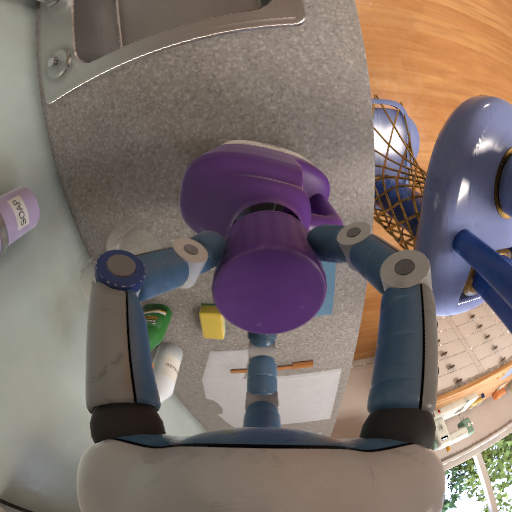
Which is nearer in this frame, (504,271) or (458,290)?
(504,271)

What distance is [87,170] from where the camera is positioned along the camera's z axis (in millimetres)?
378

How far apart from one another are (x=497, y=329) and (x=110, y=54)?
8.829 ft

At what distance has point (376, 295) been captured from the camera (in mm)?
1679

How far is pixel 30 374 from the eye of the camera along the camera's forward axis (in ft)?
0.84

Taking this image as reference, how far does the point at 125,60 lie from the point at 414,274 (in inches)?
18.75

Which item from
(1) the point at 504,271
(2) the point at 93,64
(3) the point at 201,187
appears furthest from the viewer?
(2) the point at 93,64

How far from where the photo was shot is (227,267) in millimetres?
108

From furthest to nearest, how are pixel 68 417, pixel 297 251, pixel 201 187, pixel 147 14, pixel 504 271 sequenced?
pixel 147 14, pixel 68 417, pixel 504 271, pixel 201 187, pixel 297 251

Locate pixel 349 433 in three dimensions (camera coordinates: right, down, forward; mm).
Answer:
(740, 1405, 1492)

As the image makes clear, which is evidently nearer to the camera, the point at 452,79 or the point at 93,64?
the point at 93,64

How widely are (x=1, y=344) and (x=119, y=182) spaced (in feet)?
1.17

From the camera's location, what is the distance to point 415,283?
0.06 metres

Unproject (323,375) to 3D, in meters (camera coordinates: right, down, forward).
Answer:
(0.208, 0.368, 0.677)

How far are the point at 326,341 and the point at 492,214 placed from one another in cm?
50.1

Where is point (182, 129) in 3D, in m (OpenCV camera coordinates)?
(-0.119, -0.205, 0.351)

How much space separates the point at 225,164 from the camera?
0.19m

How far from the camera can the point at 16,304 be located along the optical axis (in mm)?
262

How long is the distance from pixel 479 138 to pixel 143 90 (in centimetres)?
57.6

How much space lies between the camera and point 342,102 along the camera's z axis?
32.2cm

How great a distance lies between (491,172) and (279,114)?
0.41 meters

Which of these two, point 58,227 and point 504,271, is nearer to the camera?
point 504,271

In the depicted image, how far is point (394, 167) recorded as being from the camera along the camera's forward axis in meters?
0.97
